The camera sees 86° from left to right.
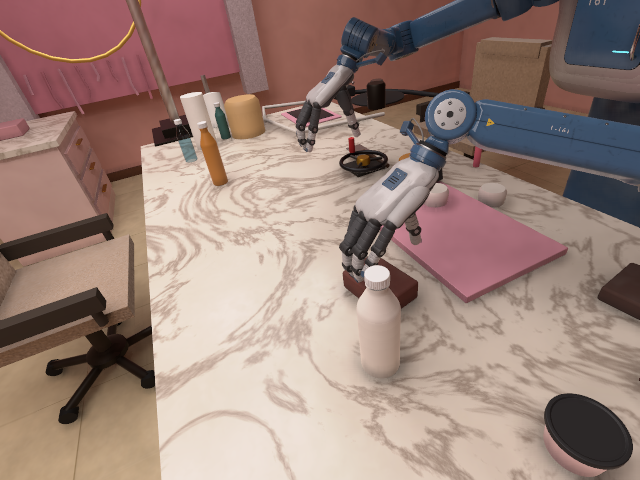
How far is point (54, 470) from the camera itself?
4.314ft

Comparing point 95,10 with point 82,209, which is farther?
point 95,10

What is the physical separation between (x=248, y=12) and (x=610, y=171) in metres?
3.489

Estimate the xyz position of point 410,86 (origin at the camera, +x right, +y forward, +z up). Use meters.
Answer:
(1.210, 4.608, 2.052)

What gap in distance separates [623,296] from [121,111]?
3.971m

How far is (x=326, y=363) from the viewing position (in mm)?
649

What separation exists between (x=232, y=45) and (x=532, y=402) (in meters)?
3.691

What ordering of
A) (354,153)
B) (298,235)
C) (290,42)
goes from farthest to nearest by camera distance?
1. (290,42)
2. (354,153)
3. (298,235)

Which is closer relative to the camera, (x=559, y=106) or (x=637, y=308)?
(x=637, y=308)

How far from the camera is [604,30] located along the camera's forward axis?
0.817 metres

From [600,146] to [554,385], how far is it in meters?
0.378

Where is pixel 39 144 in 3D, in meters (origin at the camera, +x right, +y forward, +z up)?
(-1.778, 2.184, 0.605)

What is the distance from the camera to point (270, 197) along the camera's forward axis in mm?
1222

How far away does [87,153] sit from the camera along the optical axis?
9.541 feet

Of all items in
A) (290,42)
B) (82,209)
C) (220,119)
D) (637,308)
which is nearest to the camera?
(637,308)

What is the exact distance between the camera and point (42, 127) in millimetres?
2560

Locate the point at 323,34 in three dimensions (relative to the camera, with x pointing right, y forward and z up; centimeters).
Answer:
(3.9, 382.6, 228.1)

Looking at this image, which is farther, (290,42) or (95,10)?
(290,42)

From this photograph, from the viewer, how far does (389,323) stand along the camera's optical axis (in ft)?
1.724

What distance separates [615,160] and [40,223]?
306.7cm

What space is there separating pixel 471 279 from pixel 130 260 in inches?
55.96

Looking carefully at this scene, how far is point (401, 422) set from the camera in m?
0.546

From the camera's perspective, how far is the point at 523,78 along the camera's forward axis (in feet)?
6.936
